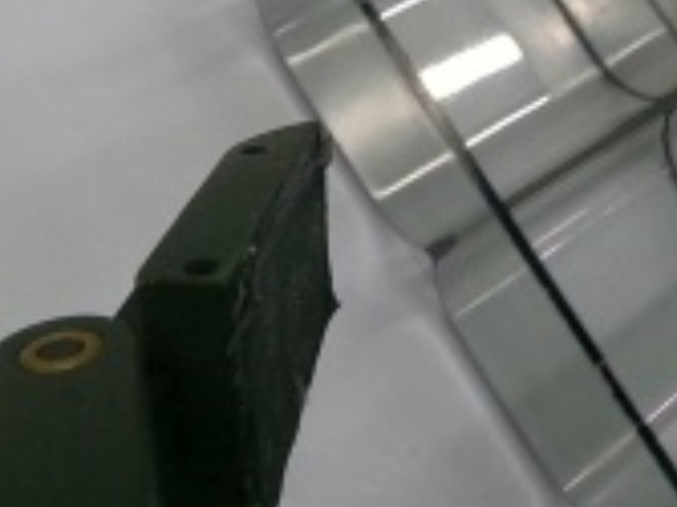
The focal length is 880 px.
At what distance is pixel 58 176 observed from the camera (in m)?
0.158

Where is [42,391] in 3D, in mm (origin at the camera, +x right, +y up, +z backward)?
(-22, -10, -72)

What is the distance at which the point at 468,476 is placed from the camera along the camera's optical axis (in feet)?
0.521

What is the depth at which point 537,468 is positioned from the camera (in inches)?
6.35

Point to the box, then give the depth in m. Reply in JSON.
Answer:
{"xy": [476, 75], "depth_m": 0.175}

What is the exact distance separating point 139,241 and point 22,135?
2.7 centimetres

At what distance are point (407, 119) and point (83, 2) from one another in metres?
0.072

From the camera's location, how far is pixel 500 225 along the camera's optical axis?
0.399 ft

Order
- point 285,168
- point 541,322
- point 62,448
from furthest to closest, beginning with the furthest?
point 541,322, point 285,168, point 62,448

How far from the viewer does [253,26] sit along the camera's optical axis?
0.170 metres

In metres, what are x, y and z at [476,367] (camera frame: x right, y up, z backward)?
(0.026, -0.021, -0.163)

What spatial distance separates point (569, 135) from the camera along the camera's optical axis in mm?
176

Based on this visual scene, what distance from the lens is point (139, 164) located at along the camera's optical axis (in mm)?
161

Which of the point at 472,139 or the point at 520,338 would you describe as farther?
the point at 472,139

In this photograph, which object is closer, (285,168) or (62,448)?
(62,448)

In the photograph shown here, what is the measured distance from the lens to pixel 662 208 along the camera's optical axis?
0.176 meters

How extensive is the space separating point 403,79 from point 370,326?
5.3 centimetres

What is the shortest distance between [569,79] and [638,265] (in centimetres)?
4.2
